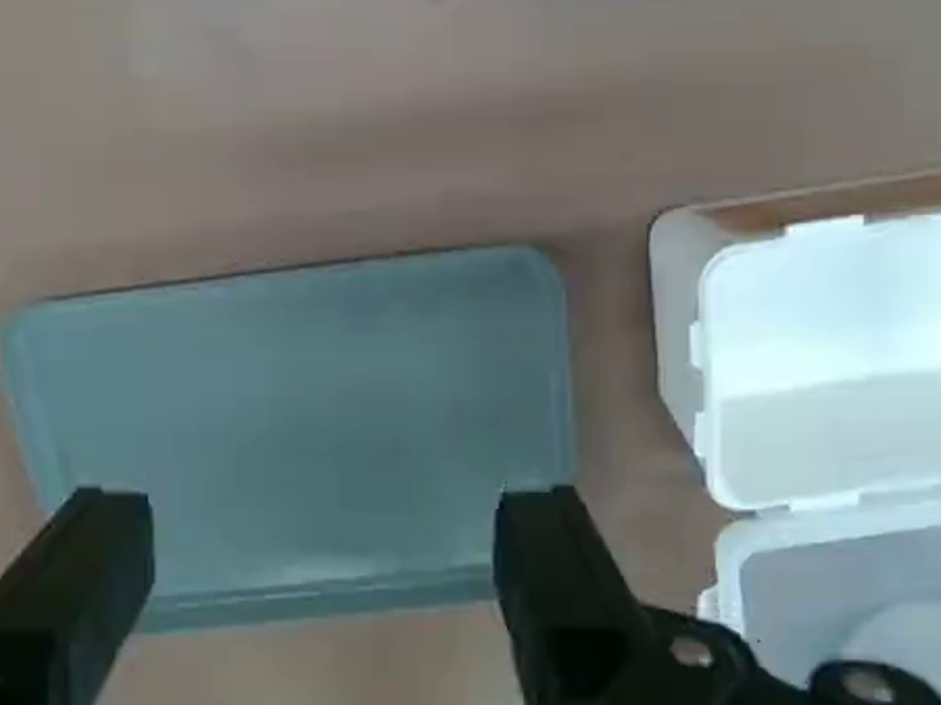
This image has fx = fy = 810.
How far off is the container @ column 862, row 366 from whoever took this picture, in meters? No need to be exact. 0.51 meters
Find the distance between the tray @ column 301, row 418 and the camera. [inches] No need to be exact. 20 inches
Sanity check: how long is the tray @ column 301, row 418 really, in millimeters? 358 millimeters
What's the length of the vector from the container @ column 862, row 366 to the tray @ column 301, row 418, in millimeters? 358 millimeters
